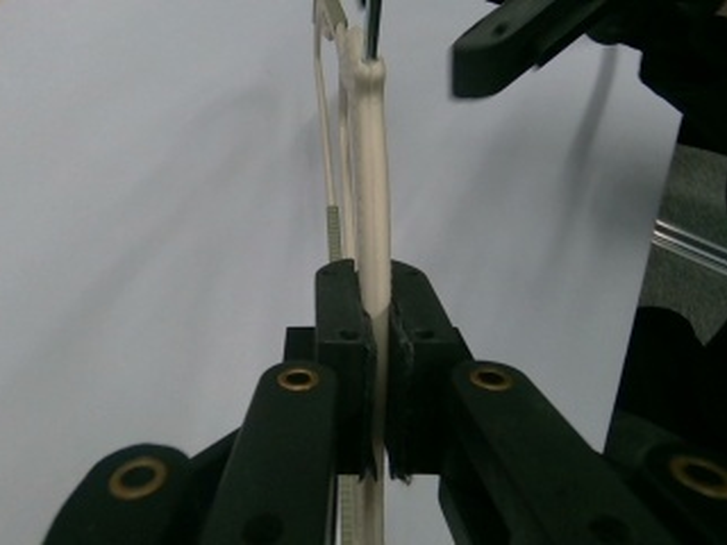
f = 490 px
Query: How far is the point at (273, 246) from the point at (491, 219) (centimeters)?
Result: Just about 13.0 centimeters.
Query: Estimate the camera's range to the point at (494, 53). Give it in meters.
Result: It's about 0.131 meters away.
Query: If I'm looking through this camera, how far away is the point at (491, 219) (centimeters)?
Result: About 29.9 centimeters from the camera.
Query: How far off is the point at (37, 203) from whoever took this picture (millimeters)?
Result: Roughly 255 millimeters.
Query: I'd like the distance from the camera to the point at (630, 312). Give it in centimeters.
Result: Depth: 27.4 centimeters.
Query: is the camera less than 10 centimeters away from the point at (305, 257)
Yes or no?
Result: No.
